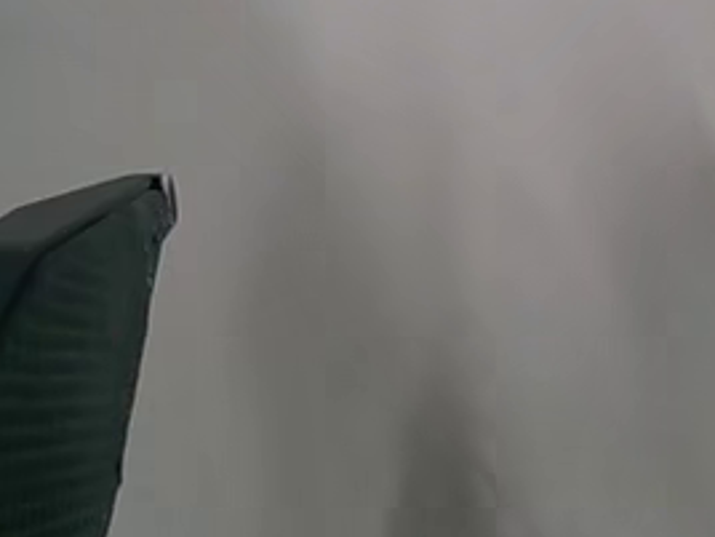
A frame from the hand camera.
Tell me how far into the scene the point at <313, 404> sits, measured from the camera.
about 13.0 cm

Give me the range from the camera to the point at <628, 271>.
about 13.5 cm

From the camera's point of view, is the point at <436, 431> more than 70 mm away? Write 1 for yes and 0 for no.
1

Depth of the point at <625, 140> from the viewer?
about 14.4 cm

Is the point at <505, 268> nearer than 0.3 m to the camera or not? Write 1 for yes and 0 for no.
1

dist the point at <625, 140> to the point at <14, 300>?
about 9.5 cm

